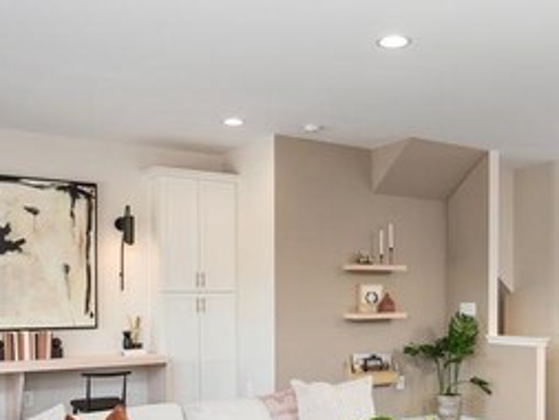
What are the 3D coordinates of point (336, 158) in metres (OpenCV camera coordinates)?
(0.54, -0.47, 6.33)

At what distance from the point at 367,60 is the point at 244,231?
259 centimetres

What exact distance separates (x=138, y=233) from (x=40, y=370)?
1.56 m

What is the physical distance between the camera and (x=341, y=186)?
250 inches

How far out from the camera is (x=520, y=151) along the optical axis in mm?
6691

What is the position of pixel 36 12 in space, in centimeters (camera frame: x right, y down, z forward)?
(-119, -96, 345)

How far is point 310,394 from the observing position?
3657 millimetres

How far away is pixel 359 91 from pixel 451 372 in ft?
11.3

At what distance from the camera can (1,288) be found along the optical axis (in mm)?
5581

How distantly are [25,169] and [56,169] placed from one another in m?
0.26

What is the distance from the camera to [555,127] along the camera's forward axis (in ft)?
18.5

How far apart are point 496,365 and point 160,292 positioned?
3356 mm

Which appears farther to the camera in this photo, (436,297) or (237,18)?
(436,297)

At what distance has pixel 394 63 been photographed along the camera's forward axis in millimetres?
4112

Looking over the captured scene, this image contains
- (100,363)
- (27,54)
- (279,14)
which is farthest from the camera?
(100,363)

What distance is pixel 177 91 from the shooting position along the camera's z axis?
15.5 ft

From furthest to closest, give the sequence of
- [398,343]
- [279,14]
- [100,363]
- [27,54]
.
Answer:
[398,343] > [100,363] > [27,54] > [279,14]

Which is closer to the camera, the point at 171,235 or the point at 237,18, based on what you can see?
the point at 237,18

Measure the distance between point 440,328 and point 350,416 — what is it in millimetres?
3544

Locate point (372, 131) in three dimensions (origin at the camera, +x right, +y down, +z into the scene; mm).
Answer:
(803, -656, 5820)

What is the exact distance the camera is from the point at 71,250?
5.91 m

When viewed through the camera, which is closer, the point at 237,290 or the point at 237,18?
the point at 237,18

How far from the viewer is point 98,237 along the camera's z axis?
6.09 m
